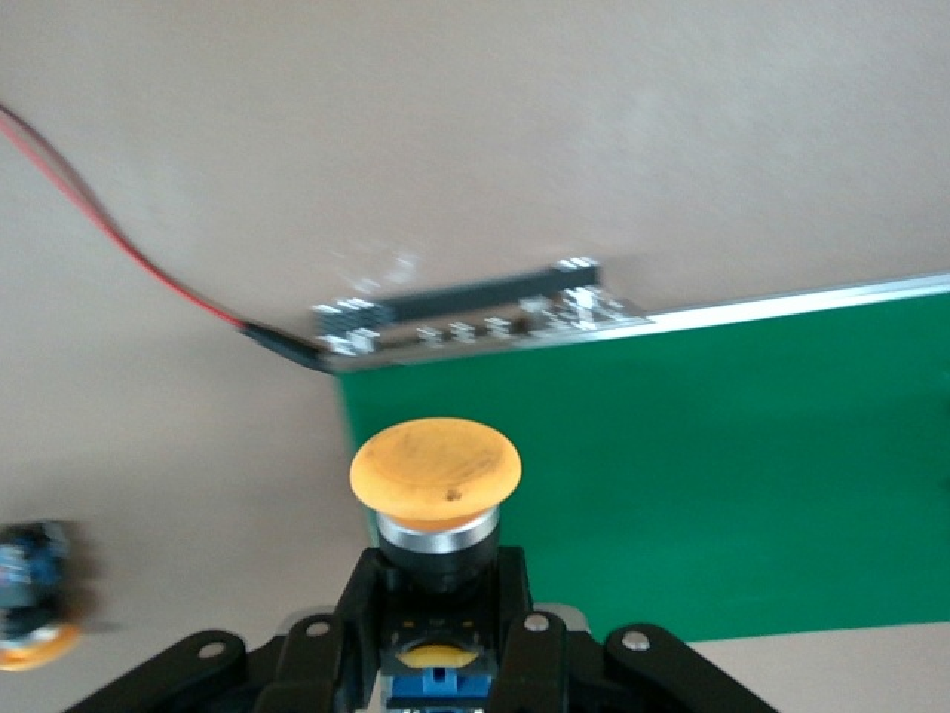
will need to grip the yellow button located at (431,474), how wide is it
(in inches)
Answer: 1.5
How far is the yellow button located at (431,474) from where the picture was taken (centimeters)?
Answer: 12.9
